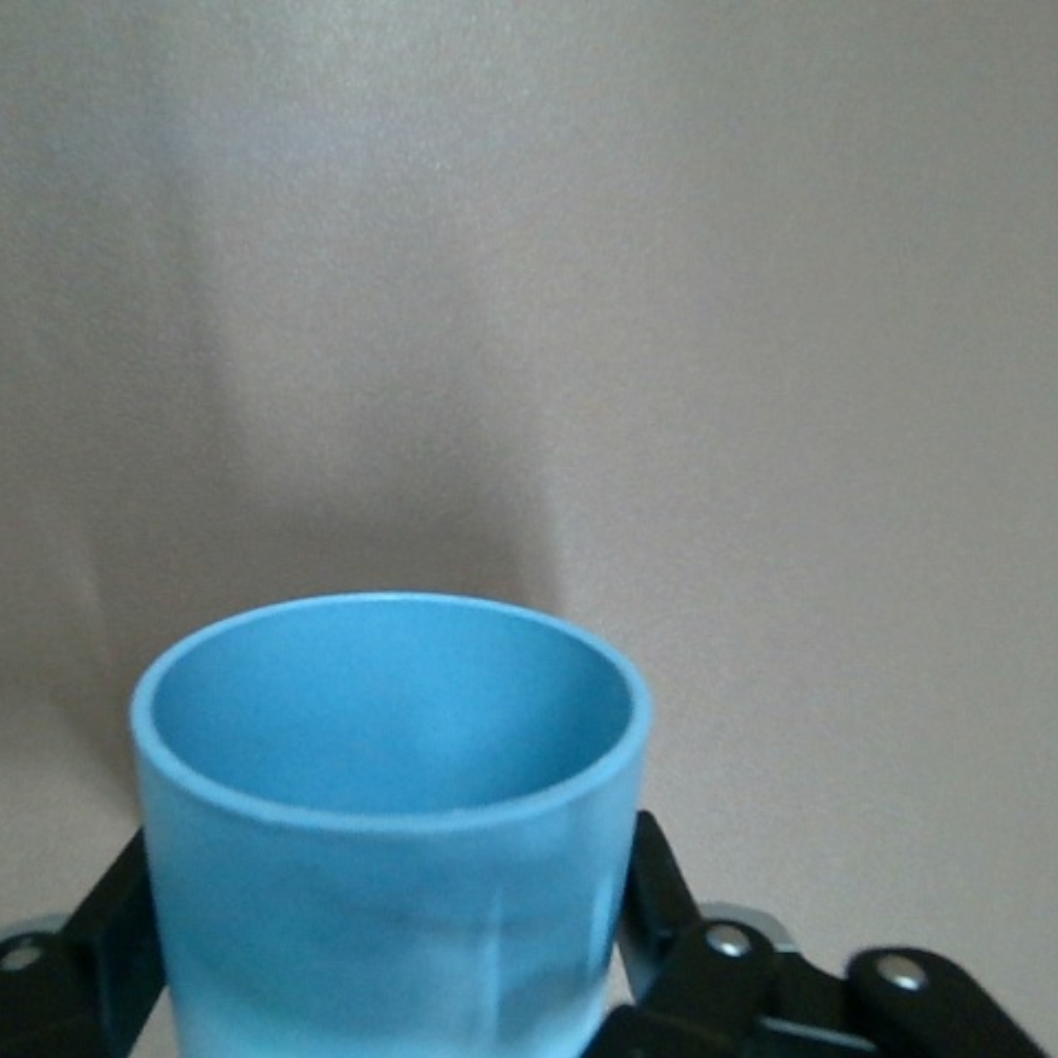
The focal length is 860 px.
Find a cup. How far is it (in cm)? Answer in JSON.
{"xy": [391, 781], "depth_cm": 16.0}
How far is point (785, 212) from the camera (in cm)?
18.0
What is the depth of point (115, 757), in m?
0.168
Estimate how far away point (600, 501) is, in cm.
18.1
